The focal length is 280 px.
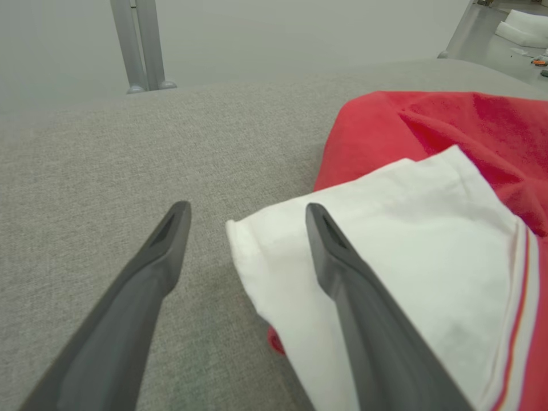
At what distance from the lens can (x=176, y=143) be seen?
0.714ft

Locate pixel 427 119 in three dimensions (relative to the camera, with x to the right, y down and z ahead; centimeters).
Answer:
(9.0, -5.1, 17.4)

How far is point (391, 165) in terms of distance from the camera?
5.51 inches

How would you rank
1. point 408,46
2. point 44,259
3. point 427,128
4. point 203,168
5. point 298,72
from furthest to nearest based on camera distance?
point 408,46
point 298,72
point 203,168
point 427,128
point 44,259

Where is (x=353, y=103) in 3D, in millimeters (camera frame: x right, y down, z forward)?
(50, -66, 184)

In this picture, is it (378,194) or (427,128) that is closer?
(378,194)

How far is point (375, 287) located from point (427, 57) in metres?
1.130

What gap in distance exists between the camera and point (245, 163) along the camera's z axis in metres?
0.210

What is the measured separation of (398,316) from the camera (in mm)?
67

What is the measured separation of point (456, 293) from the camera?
11.3 cm

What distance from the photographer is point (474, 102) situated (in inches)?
8.10

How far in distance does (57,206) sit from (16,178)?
47 mm

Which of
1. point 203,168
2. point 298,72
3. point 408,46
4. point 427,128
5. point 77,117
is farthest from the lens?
point 408,46

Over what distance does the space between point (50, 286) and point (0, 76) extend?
0.528 meters

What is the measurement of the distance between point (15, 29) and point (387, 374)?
0.633m

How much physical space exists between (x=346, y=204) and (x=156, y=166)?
0.453 ft

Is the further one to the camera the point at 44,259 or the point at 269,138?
the point at 269,138

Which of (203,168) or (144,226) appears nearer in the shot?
(144,226)

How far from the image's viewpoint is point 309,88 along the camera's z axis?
329 millimetres

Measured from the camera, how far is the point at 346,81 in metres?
0.358

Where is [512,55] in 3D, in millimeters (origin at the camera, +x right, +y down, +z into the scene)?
(1667, -1055, 2041)

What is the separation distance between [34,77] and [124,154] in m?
0.440

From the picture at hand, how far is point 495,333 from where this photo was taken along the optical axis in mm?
108
